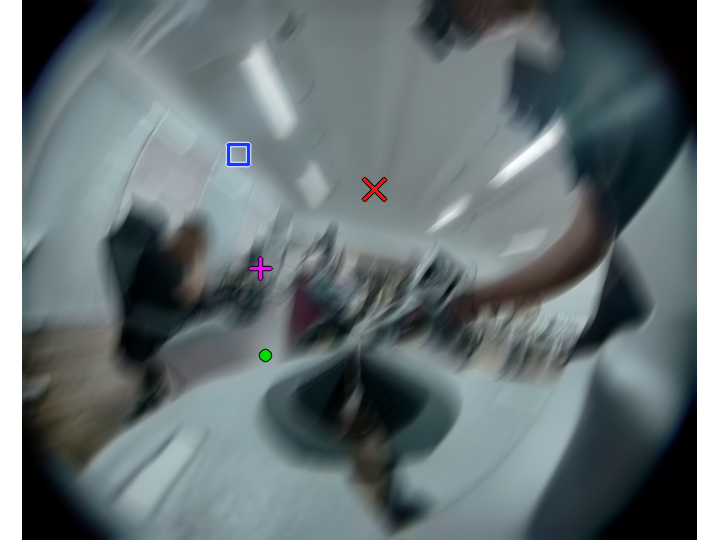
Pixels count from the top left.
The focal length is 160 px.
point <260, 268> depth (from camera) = 7.6 ft
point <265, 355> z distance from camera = 1.3 ft
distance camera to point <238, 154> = 6.9 ft
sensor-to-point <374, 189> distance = 13.9 ft
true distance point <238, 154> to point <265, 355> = 11.1 ft
